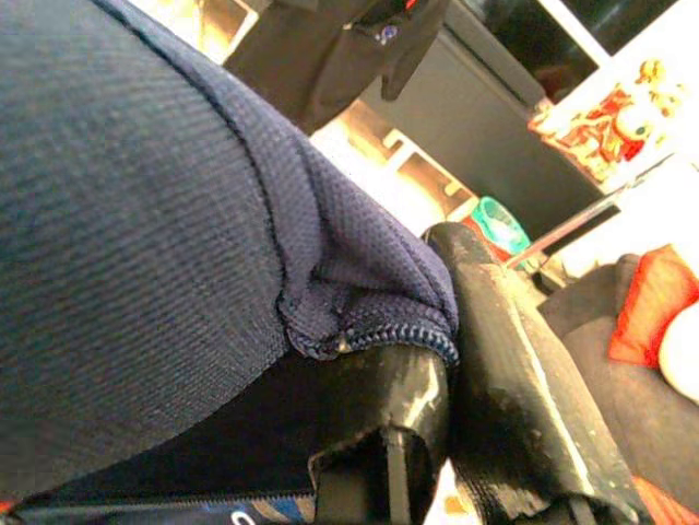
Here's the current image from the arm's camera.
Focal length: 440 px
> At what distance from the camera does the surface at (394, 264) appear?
about 62 millimeters
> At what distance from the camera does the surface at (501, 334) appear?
about 60 millimeters
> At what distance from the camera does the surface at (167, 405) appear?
about 61 millimeters
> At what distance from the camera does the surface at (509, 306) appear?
about 65 millimeters
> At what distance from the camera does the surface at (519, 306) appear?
about 65 millimeters
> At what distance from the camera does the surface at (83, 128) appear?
about 53 millimeters
